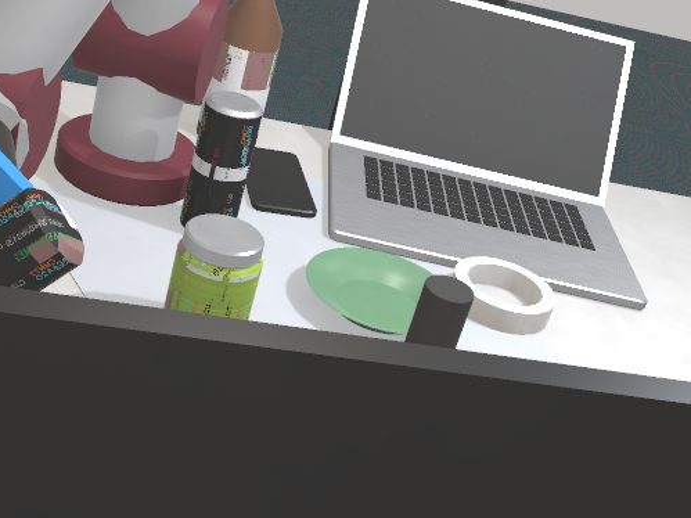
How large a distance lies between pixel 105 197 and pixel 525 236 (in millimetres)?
456

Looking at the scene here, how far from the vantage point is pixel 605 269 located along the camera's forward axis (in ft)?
4.053

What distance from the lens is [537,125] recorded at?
4.547 ft

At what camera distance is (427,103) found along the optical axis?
53.80 inches

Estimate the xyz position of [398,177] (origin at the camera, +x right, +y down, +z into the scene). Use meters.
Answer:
(0.060, -0.092, 1.301)

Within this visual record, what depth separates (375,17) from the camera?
4.477 ft

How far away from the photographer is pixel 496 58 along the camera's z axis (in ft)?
4.541

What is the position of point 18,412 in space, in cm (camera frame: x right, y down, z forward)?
(-14.3, 6.7, 50.1)

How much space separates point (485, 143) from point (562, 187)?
10.9cm

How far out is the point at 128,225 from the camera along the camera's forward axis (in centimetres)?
107.2

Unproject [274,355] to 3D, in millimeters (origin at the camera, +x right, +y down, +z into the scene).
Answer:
(-31, 42, 506)

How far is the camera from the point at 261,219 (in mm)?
1153

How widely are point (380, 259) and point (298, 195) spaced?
0.143 metres

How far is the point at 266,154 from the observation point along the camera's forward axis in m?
1.274

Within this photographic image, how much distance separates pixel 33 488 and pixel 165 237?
56.2 cm

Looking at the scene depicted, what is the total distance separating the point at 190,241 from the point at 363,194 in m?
0.384

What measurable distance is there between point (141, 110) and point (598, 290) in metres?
0.497

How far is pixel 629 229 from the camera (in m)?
1.386
